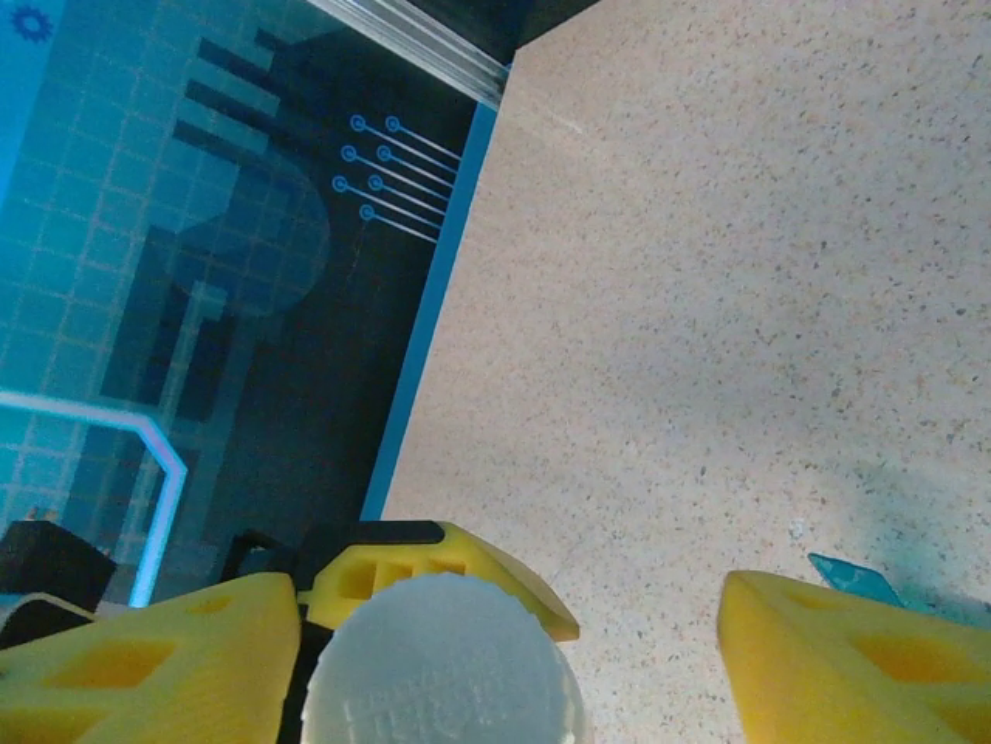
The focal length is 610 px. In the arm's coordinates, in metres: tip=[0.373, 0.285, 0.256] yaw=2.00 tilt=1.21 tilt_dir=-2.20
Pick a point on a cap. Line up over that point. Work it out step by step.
Cap: pixel (446, 670)
Where the gripper would land: (510, 604)
Error right in the image ≈ -0.009 m
Error up in the image ≈ -0.009 m
Image right, in the arm's axes = (cos(yaw), sin(yaw)) = (cos(2.00), sin(2.00)) = (-0.416, 0.909)
Image up, in the arm's axes = (-sin(yaw), cos(yaw)) = (-0.909, -0.416)
Move = error right × image right + error up × image up = -0.009 × (-0.416, 0.909) + (-0.009) × (-0.909, -0.416) = (0.012, -0.004) m
New position = tip + move = (0.373, 0.285) + (0.012, -0.004) = (0.385, 0.281) m
Distance to move = √(0.012² + (-0.004)²) = 0.013 m
Already lined up (within 0.02 m)? 0.013 < 0.02, so yes
